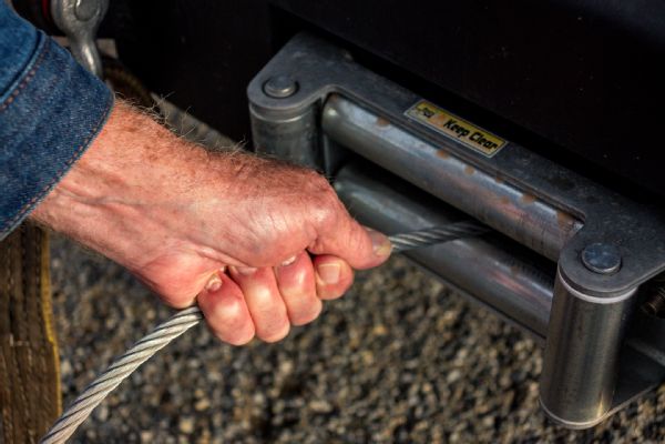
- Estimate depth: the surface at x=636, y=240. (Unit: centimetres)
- 86.5 centimetres
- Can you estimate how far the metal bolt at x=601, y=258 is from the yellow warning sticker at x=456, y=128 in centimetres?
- 13.9 centimetres
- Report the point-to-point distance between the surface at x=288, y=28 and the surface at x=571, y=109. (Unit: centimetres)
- 24.0 centimetres
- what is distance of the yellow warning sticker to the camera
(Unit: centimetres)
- 94.2 centimetres
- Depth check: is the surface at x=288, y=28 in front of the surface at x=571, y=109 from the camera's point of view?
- No
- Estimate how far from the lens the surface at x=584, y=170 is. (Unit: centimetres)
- 91.2 centimetres
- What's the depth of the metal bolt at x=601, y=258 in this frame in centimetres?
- 85.0 centimetres
